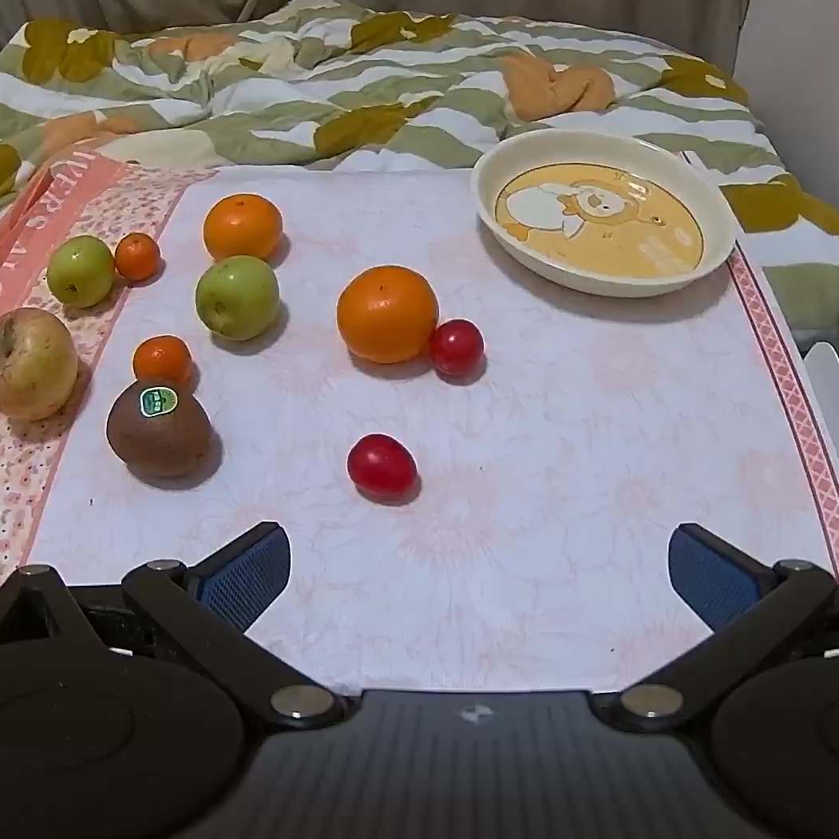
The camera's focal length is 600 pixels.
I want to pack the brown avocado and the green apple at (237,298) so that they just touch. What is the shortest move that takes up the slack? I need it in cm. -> 6.0 centimetres.
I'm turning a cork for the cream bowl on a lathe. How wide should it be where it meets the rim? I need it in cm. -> 19.4 centimetres.
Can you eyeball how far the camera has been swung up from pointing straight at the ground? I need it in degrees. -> 34 deg.
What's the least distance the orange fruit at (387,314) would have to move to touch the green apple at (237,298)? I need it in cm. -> 4.6 centimetres.
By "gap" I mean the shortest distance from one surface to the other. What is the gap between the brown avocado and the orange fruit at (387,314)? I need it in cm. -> 9.0 centimetres.
